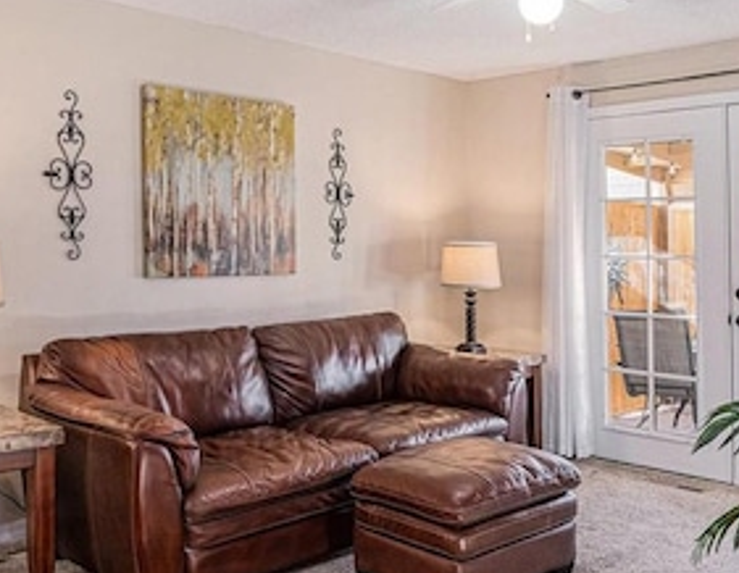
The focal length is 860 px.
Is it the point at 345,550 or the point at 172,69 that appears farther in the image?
the point at 172,69

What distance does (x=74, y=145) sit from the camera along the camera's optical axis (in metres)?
4.28

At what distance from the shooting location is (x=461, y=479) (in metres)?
3.14

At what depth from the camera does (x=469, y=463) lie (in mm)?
3284

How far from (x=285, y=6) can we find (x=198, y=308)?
1.61 m

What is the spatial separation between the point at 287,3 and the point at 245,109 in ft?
2.49

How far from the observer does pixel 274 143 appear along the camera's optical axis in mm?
4930

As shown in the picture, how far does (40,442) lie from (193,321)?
1.46 meters

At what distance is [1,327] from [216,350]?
2.96ft

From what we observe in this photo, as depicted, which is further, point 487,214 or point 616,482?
point 487,214

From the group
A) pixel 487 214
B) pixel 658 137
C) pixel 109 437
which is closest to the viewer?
pixel 109 437

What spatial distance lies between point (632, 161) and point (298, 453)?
9.05ft

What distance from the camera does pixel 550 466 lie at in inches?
132

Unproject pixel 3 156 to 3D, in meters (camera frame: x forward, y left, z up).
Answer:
(4.10, 1.56, 0.58)

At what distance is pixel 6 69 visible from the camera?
13.4ft

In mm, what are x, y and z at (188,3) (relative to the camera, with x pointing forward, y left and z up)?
(4294, 837, 1359)

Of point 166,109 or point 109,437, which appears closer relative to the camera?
point 109,437

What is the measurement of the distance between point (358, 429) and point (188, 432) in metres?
0.94

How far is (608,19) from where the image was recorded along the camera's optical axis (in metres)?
4.17

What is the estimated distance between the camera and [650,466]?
4997 millimetres

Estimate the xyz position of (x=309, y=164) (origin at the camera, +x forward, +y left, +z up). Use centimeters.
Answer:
(512, 32, 72)

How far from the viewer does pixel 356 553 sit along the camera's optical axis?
3413 millimetres

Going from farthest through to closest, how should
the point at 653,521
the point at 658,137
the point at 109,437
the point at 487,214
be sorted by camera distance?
the point at 487,214, the point at 658,137, the point at 653,521, the point at 109,437
